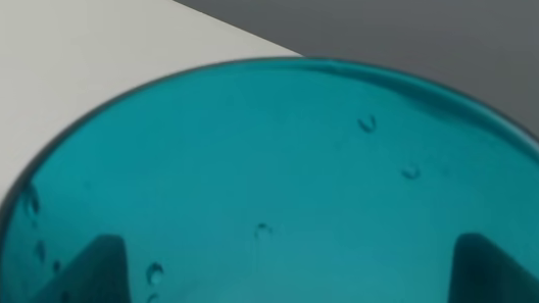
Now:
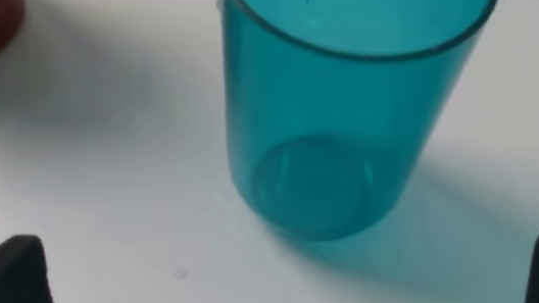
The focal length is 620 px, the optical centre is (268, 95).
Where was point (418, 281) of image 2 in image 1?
out of view
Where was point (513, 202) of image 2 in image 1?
out of view
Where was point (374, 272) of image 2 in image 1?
out of view
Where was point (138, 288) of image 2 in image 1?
out of view
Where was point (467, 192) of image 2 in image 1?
out of view
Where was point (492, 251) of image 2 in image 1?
out of view
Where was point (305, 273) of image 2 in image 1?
out of view
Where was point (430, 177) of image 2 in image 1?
out of view
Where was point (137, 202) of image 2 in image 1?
out of view
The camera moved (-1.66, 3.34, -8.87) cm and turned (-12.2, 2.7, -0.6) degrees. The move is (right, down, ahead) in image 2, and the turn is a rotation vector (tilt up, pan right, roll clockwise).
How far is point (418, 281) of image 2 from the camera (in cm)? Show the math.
Match in image 1: out of view, so can't triangulate
Depth ≈ 24.3 cm
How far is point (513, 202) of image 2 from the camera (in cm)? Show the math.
Match in image 1: out of view, so can't triangulate
Depth ≈ 26.8 cm
